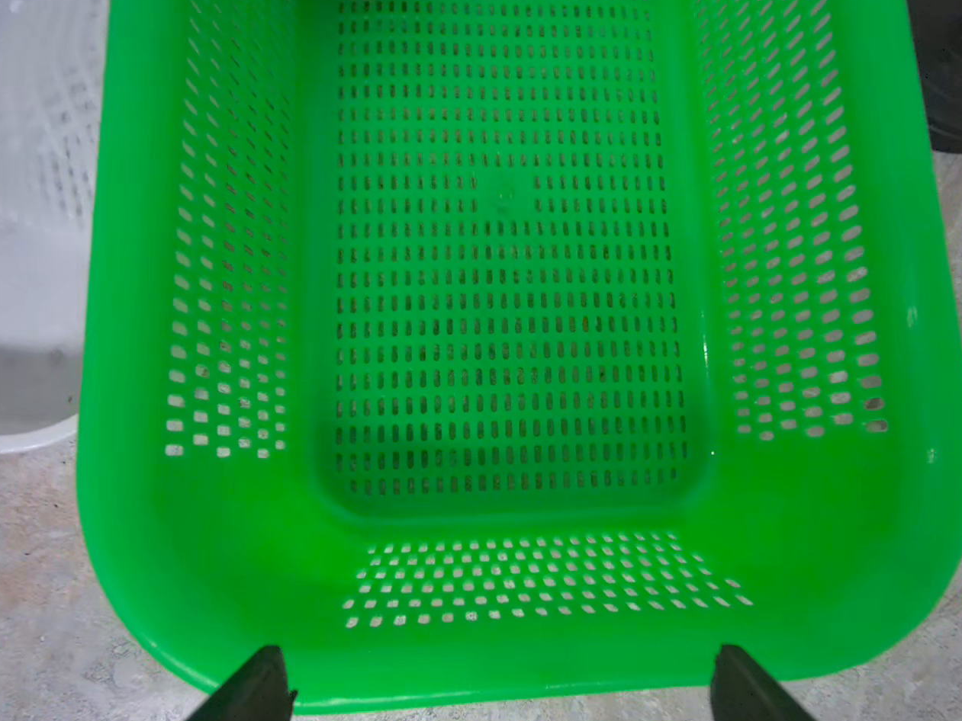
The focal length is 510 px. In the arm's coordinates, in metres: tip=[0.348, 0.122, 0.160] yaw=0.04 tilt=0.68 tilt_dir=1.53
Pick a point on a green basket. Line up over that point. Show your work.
Green basket: at (812, 604)
Going straight down, the gripper lands at: (481, 594)
Error right in the picture ≈ 0.101 m
Error up in the picture ≈ 0.000 m
Picture right, in the arm's axes = (cos(yaw), sin(yaw)) = (cos(0.04), sin(0.04)) = (0.999, 0.040)
Picture up, in the arm's axes = (-sin(yaw), cos(yaw)) = (-0.040, 0.999)
Move = error right × picture right + error up × picture up = 0.101 × (0.999, 0.040) + 0.000 × (-0.040, 0.999) = (0.101, 0.004) m
Goal = tip + move = (0.348, 0.122) + (0.101, 0.004) = (0.449, 0.126) m
Distance to move = √(0.101² + 0.004²) = 0.101 m
Lined up to begin with (within 0.02 m)? 0.101 ≥ 0.02, so no
